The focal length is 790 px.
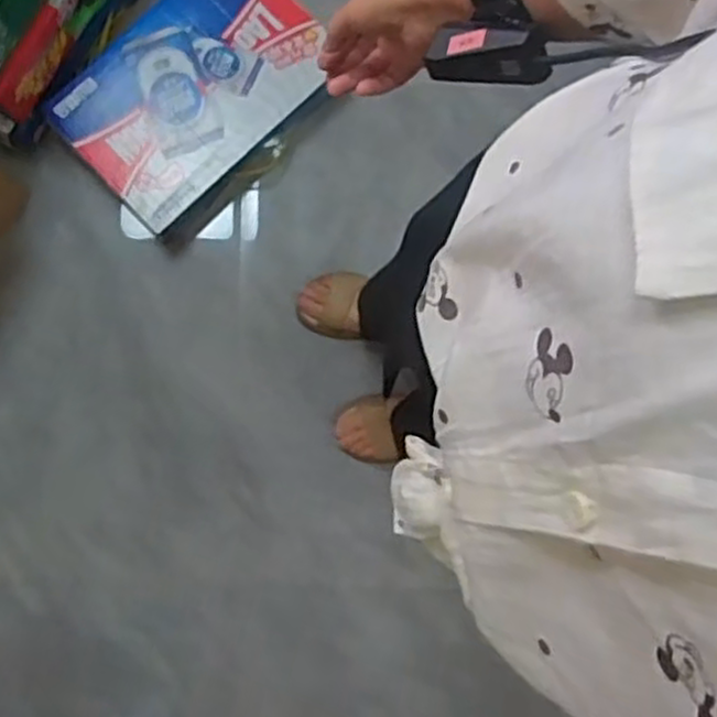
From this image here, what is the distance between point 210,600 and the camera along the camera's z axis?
126.8 cm

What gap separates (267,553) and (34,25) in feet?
2.79

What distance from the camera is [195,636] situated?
125.9 centimetres

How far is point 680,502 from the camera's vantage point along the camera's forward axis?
8.73 inches

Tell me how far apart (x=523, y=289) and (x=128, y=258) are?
110.1cm

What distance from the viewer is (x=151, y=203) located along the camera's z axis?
1.13 meters

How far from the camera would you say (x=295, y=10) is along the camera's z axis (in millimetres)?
1168

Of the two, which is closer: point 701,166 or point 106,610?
point 701,166

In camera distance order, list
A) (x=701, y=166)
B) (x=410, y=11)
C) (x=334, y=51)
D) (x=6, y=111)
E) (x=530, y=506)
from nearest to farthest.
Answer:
1. (x=701, y=166)
2. (x=530, y=506)
3. (x=410, y=11)
4. (x=334, y=51)
5. (x=6, y=111)

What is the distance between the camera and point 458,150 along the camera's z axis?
1264mm

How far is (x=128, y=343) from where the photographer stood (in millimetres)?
1227

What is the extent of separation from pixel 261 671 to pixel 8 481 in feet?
1.57

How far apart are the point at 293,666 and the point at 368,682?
0.11 metres

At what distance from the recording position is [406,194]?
1307mm

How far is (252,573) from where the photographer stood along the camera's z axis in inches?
50.18

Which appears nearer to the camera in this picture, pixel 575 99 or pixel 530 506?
pixel 530 506

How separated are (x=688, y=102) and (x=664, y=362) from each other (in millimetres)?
68

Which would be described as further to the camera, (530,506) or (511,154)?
(511,154)

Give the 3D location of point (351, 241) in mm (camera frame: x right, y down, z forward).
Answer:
(-14, -203, 1338)

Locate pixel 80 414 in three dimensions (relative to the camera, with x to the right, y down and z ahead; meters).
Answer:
(-0.439, 0.084, 1.237)

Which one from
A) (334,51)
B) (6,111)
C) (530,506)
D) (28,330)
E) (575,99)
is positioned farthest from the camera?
(28,330)

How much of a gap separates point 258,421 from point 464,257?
982 millimetres

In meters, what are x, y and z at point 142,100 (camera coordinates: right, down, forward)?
(-0.327, -0.391, 1.126)
